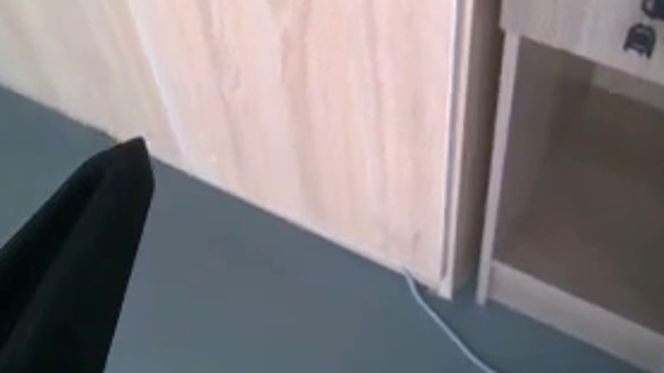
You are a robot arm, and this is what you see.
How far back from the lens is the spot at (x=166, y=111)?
Approximately 44.5 inches.
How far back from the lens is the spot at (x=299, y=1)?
Approximately 32.6 inches.
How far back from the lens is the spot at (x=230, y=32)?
Approximately 36.4 inches.
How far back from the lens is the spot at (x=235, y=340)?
Approximately 45.3 inches.
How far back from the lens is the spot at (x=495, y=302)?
Approximately 45.5 inches.
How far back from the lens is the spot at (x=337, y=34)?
Approximately 32.8 inches.
